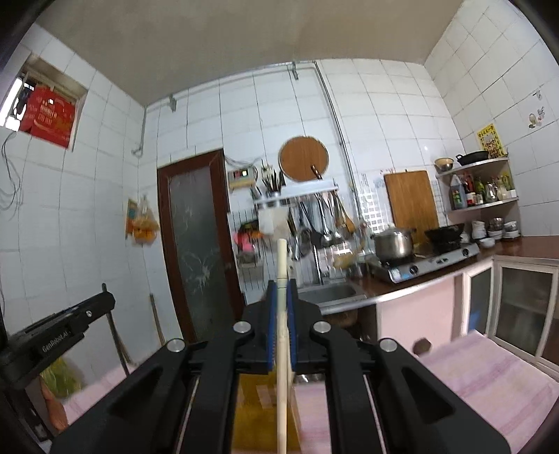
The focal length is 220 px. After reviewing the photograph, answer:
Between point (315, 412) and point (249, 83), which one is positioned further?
point (249, 83)

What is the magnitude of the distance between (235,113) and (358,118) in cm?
103.4

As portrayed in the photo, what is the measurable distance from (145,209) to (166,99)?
118.2 cm

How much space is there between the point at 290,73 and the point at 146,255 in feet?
6.855

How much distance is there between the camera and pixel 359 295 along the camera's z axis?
988mm

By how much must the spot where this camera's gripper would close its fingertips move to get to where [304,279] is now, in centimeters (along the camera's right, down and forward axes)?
(16.7, 31.1, 132.3)

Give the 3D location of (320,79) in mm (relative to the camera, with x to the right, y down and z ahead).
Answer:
(356, -1341, 1561)

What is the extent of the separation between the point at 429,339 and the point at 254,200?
1482 millimetres

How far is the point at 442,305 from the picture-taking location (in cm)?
93.0

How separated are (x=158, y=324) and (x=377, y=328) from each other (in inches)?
68.64

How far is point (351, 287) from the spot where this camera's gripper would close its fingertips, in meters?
1.153

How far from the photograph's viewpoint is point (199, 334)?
1.596 meters

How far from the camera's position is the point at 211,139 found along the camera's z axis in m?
1.627

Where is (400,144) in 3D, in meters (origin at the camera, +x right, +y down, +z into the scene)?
(1.002, -0.707, 1.495)

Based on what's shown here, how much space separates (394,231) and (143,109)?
8.457ft

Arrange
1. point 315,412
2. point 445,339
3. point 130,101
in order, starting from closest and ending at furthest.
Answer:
point 315,412, point 445,339, point 130,101

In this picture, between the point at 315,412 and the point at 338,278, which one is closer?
the point at 315,412

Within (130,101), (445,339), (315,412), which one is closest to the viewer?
(315,412)

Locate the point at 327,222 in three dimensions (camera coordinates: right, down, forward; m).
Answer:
(0.323, -0.049, 1.440)

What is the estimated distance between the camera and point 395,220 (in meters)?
1.448

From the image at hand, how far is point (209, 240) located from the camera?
5.273ft

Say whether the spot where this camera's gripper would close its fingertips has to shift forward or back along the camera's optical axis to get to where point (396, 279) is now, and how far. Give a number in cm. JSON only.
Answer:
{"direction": "forward", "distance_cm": 82.8}

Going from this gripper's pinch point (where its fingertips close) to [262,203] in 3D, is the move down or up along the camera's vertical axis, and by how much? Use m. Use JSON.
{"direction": "up", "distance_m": 0.214}

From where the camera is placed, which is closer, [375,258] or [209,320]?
[375,258]

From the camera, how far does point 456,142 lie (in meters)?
1.448

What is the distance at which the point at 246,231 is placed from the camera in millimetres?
1494

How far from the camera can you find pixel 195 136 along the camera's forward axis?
164.2 centimetres
